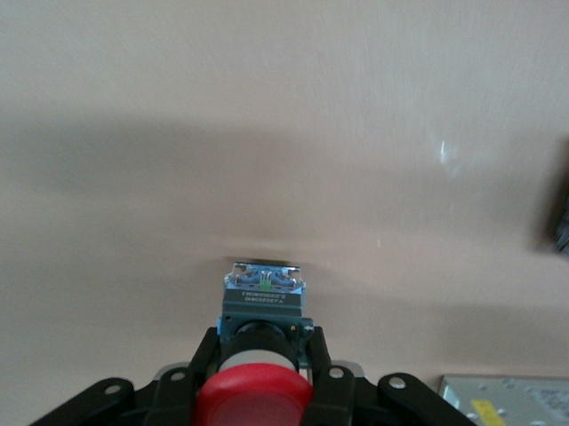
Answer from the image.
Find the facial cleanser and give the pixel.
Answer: can't see any facial cleanser
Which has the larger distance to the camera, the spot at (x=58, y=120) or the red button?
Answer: spot at (x=58, y=120)
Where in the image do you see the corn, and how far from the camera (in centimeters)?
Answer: corn not visible
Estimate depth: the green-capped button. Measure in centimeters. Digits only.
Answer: can't see any green-capped button
